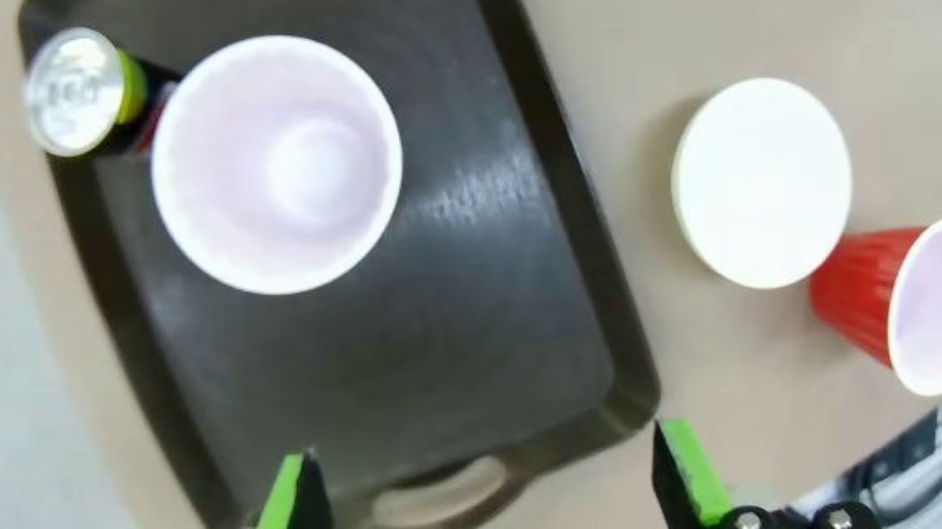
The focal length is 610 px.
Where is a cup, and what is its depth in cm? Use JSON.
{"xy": [277, 154], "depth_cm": 32.6}
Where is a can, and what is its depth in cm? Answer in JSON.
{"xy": [93, 96], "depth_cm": 21.2}
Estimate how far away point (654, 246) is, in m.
0.349
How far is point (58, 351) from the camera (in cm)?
33.0
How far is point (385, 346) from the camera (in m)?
0.339
